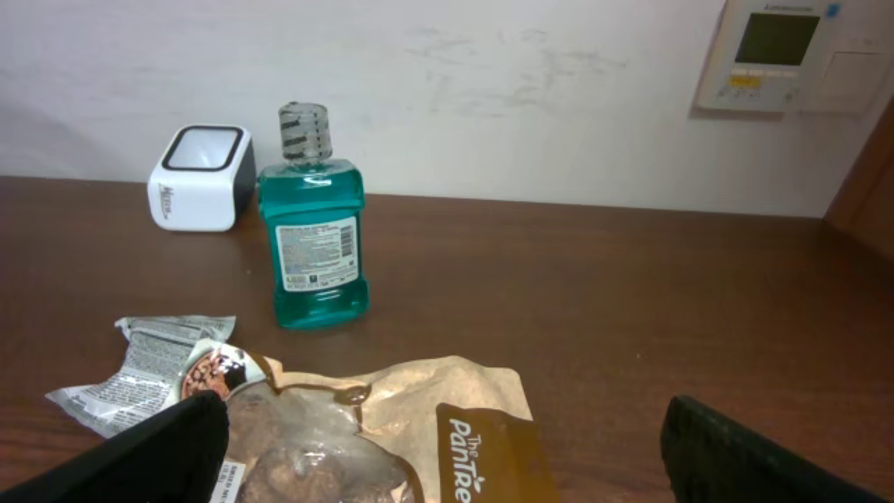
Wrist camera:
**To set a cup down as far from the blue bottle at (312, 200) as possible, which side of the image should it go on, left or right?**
right

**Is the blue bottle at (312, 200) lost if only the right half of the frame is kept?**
yes

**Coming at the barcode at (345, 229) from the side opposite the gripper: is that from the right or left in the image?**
left

